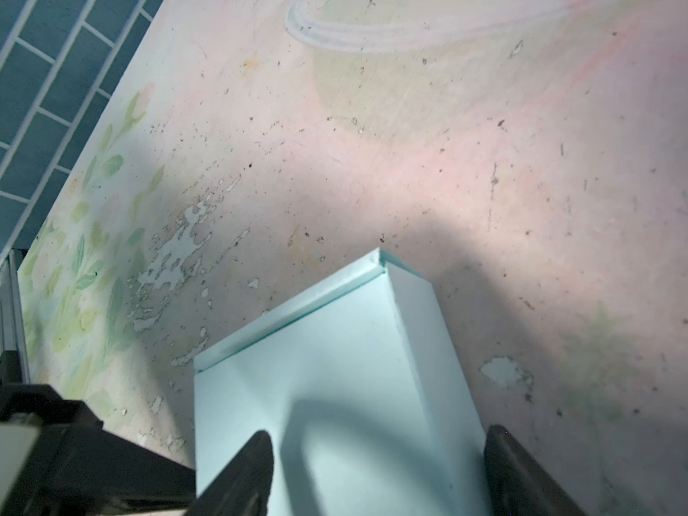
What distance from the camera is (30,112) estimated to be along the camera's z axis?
473 mm

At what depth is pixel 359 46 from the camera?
203mm

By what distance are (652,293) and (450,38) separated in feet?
0.484

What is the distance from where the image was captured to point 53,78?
0.471m

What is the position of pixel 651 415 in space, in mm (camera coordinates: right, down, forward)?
(94, 45, 83)

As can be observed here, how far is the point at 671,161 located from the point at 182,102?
14.71 inches

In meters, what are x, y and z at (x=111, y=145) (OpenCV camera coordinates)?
(-0.279, -0.127, 0.407)

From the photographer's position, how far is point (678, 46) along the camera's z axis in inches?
4.12

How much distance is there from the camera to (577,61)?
12.4 cm

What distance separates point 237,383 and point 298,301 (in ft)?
0.134

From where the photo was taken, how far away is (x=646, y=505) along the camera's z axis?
0.257 feet

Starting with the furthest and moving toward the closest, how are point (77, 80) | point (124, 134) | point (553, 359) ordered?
point (77, 80), point (124, 134), point (553, 359)

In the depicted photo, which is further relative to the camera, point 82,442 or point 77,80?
point 77,80

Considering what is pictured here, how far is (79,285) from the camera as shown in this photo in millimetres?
349

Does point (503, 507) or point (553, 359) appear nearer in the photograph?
point (503, 507)

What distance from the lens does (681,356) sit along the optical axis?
8.2cm

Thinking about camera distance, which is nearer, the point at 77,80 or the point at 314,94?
the point at 314,94

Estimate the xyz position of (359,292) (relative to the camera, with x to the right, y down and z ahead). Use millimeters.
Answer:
(6, 10, 97)

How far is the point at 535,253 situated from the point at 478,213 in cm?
2.8

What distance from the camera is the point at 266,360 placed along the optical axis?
114mm

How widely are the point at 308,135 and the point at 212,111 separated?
0.131m

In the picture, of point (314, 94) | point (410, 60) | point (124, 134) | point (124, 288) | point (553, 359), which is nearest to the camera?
point (553, 359)

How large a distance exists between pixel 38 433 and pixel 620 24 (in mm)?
270
